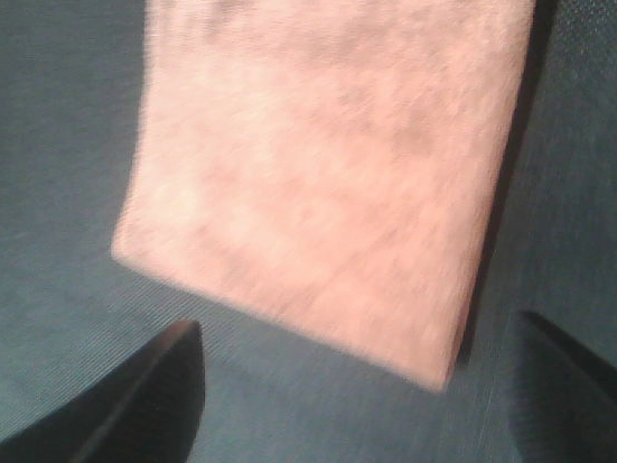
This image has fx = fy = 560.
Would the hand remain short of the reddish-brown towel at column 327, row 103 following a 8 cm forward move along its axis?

yes

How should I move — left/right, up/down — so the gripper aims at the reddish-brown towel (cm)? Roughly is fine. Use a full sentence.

Move 1 cm left and 3 cm up to align with the reddish-brown towel.

